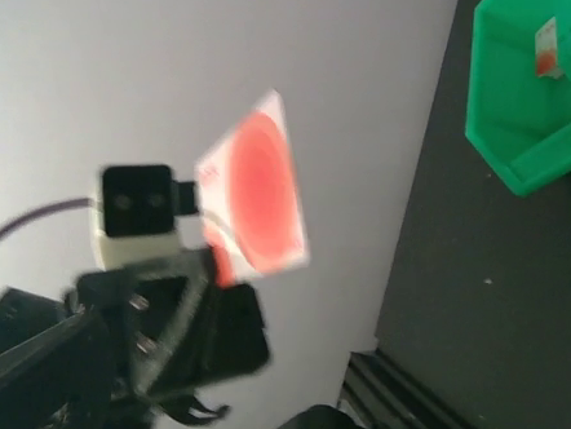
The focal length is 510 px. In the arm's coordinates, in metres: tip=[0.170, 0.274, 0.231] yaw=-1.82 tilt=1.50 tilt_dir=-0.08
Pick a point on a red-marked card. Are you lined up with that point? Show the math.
Red-marked card: pixel (248, 189)
Where the gripper would land if lowered vertically: right of the image
Gap right in the image ≈ -0.038 m
Gap up in the image ≈ 0.079 m
Image right, in the arm's axes = (cos(yaw), sin(yaw)) = (cos(-1.82), sin(-1.82)) = (-0.247, -0.969)
Image up, in the arm's axes = (-sin(yaw), cos(yaw)) = (0.969, -0.247)
Move = gap right × image right + gap up × image up = -0.038 × (-0.247, -0.969) + 0.079 × (0.969, -0.247) = (0.086, 0.017) m
Goal = tip + move = (0.170, 0.274) + (0.086, 0.017) = (0.256, 0.291) m
Distance to move = √(0.086² + 0.017²) = 0.088 m
Lined up (within 0.02 m)? 0.088 ≥ 0.02, so no
